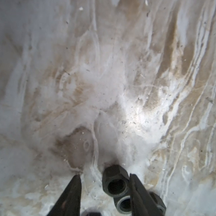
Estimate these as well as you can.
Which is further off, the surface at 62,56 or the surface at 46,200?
the surface at 46,200
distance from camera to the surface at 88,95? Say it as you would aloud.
nine centimetres
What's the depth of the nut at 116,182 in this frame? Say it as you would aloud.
ten centimetres
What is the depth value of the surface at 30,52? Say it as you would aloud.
eight centimetres
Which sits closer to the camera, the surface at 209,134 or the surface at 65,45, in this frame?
the surface at 65,45
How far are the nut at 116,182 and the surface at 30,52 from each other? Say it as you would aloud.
eleven centimetres
